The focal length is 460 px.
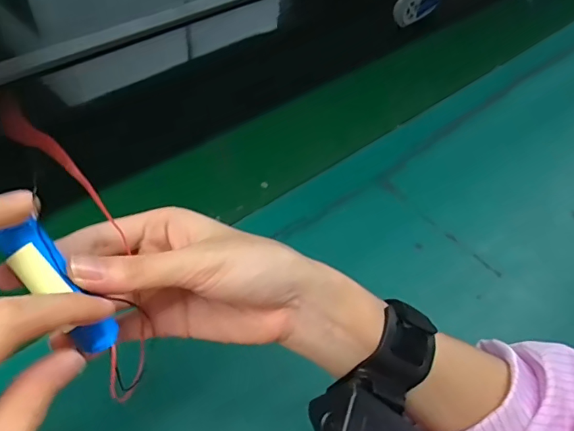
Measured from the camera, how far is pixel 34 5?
1.528 m

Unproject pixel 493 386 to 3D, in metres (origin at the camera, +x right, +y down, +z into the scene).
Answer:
(0.128, 0.106, 0.299)

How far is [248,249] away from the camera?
0.236 metres

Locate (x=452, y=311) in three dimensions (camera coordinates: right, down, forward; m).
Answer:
(0.181, 0.105, 0.524)

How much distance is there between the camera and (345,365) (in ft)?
0.909

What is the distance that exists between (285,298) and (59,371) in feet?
0.372

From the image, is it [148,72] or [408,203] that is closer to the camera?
[408,203]

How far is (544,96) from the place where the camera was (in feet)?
2.735

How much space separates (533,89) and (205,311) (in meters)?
0.819

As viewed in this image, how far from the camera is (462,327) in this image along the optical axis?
0.523 metres

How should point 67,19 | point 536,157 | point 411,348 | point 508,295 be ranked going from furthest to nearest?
point 67,19, point 536,157, point 508,295, point 411,348

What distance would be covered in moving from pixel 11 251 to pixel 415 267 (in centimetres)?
43.4

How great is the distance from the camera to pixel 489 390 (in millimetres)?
298

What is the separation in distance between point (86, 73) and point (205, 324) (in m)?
1.881

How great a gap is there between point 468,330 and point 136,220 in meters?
0.412

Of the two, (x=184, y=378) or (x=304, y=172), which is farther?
(x=304, y=172)

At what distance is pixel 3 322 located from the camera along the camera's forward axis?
14.5 centimetres

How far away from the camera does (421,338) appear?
0.275 metres

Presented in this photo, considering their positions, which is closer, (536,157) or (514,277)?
(514,277)

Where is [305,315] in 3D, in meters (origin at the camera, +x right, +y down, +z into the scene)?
(0.010, 0.056, 0.259)

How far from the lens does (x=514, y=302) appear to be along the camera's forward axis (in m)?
0.488

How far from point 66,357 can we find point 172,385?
0.190m

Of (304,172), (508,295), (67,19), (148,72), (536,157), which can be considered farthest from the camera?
(148,72)
